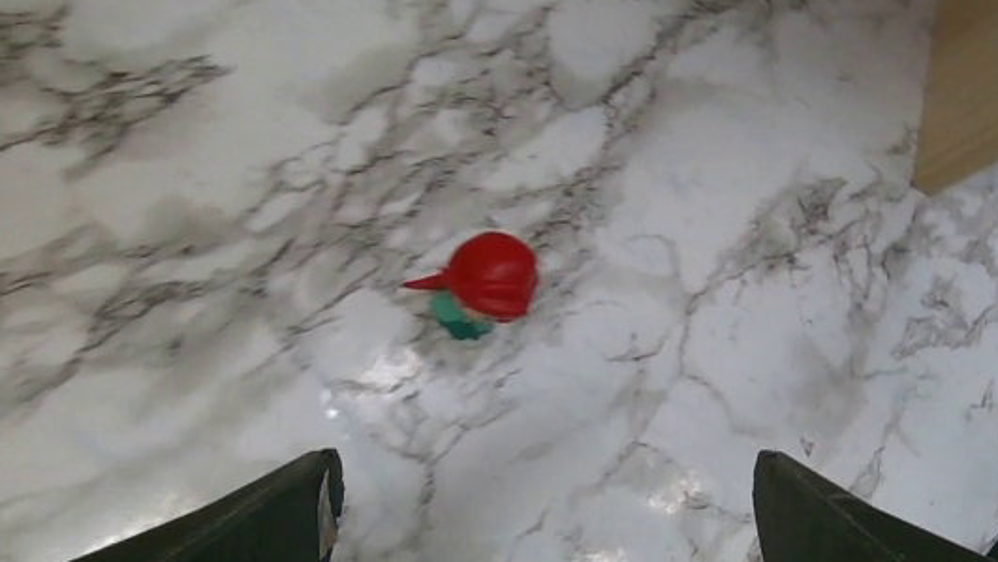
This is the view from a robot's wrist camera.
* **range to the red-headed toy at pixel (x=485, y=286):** 262 mm
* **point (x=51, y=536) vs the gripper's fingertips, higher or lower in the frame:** lower
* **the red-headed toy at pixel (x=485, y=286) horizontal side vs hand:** left
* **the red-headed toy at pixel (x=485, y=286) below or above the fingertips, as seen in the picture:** above
